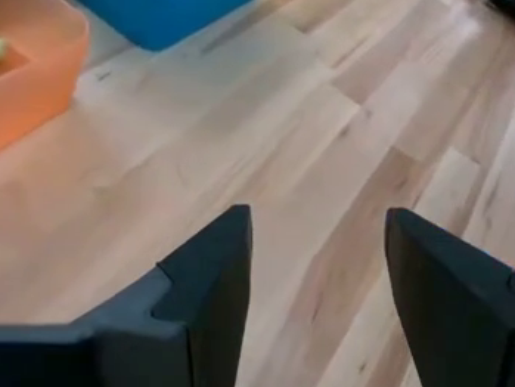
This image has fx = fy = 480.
Q: Which way is the blue bin @ (157, 16) from the fingertips, left or right, and how far in centimeters? No need to be exact.
A: Should be 11 cm left.
Q: How far does the hand have to reach forward to get level with the blue bin @ (157, 16) in centimeters? No need to be exact.
A: 29 cm ahead.
